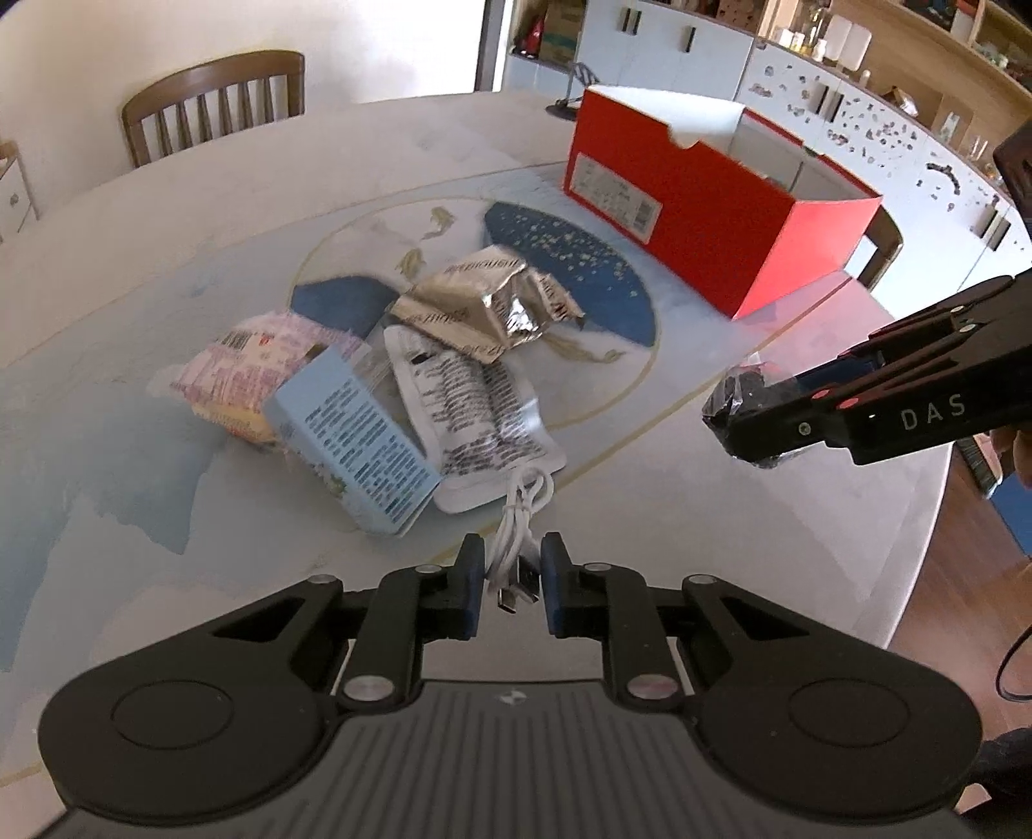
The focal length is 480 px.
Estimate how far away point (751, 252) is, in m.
0.287
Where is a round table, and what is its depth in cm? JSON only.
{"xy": [129, 516], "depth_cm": 17.2}
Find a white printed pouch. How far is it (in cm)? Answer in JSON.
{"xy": [477, 413], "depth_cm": 21.8}
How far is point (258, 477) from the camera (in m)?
0.199
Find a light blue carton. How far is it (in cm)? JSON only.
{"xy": [362, 444], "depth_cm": 17.0}
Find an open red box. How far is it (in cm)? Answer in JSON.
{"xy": [709, 213], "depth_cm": 29.9}
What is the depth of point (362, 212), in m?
0.342
